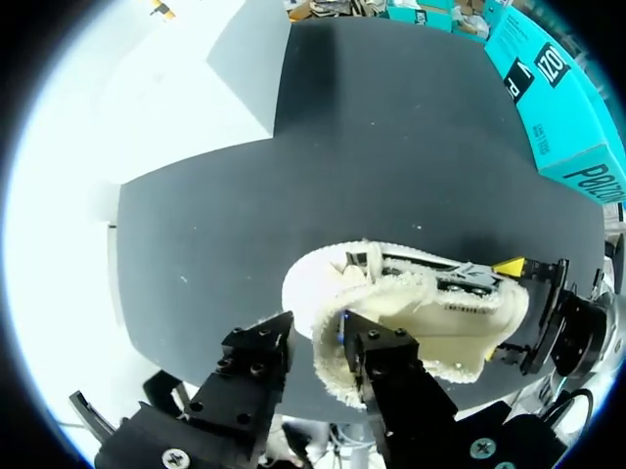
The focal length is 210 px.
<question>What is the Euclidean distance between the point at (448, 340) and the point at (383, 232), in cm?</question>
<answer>13.3 centimeters</answer>
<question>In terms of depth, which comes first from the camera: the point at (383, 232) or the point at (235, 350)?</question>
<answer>the point at (235, 350)</answer>
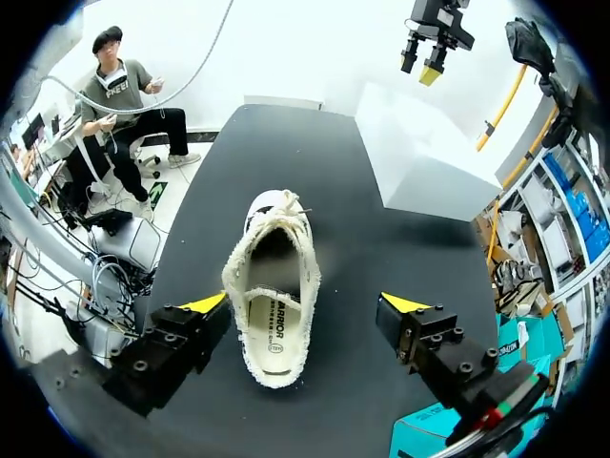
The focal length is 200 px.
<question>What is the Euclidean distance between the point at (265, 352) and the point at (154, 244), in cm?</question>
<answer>100.6 centimeters</answer>
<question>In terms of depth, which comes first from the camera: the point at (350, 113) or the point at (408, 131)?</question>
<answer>the point at (408, 131)</answer>
